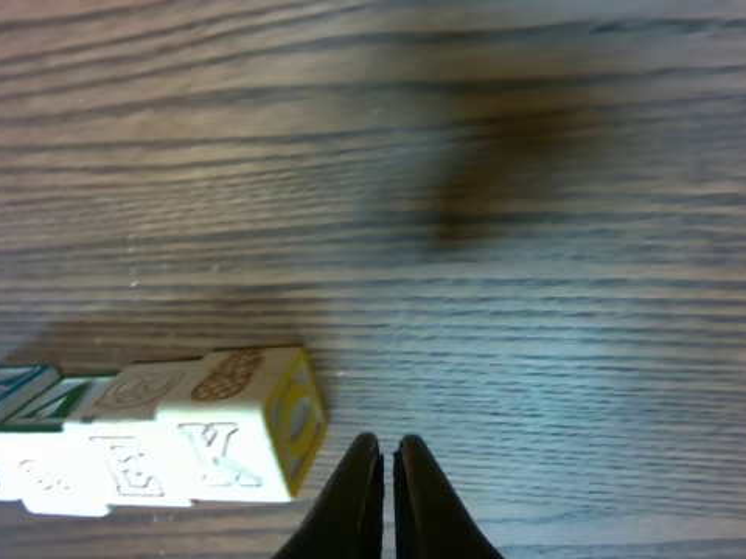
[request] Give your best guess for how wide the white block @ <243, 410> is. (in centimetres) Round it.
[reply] 4
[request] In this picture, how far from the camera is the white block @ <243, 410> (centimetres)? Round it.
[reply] 12
